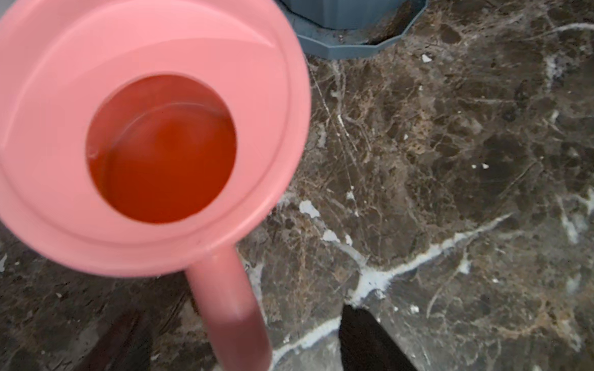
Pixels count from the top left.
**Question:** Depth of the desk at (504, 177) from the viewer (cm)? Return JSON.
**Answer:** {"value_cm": 24.6}

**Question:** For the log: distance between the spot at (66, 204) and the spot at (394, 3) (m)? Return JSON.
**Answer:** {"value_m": 0.207}

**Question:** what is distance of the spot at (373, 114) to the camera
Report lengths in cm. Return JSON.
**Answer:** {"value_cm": 23.4}

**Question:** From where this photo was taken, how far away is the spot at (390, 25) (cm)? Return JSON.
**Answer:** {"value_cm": 24.6}

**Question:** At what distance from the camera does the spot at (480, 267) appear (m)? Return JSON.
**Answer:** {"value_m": 0.229}

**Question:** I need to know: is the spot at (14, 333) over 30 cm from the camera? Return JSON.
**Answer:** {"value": false}

